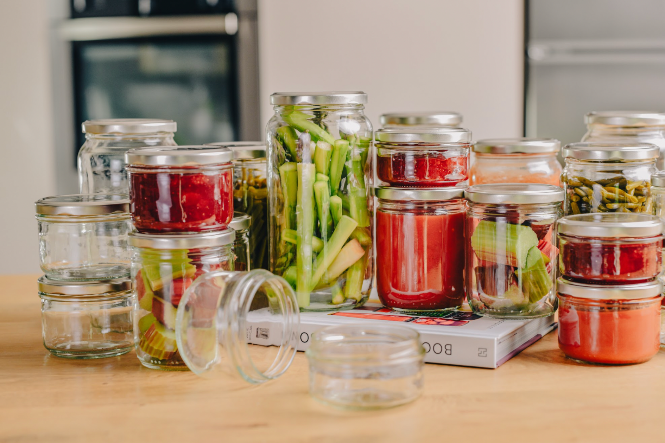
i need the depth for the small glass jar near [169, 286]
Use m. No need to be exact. It's roughly 0.89 m from the lens.
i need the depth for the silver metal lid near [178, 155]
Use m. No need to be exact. It's roughly 0.88 m from the lens.
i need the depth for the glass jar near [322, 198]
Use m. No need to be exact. It's roughly 0.98 m from the lens.
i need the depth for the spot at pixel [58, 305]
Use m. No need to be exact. It's roughly 0.94 m from the lens.
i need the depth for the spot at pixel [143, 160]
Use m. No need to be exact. It's roughly 0.88 m from the lens.
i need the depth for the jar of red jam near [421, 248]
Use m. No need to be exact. It's roughly 0.98 m from the lens.
